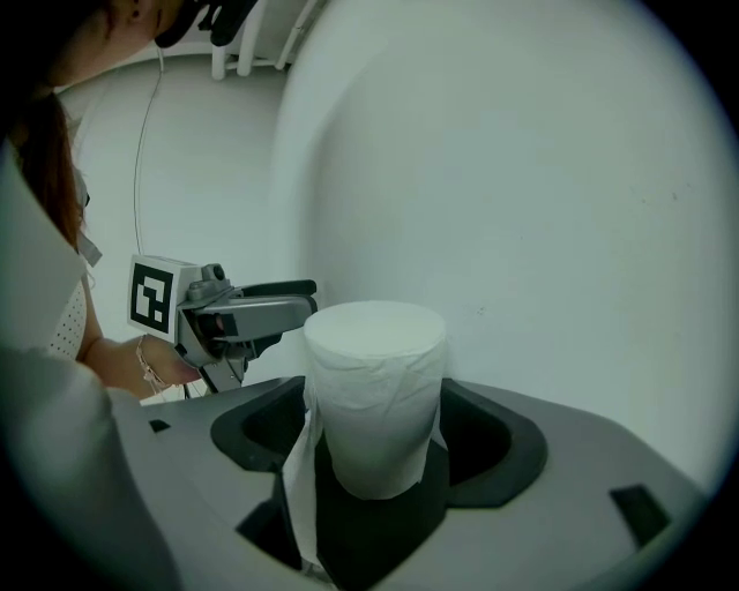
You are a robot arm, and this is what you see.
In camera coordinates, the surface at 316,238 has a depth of 0.263 m.
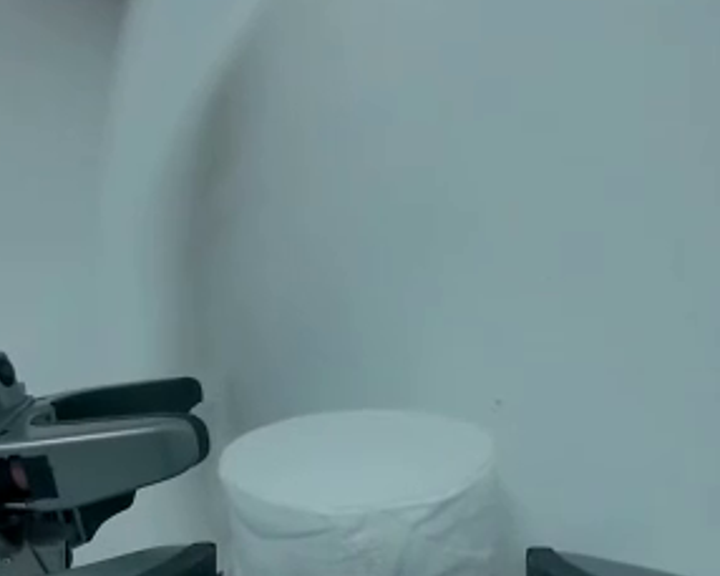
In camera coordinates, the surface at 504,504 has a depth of 0.104 m.
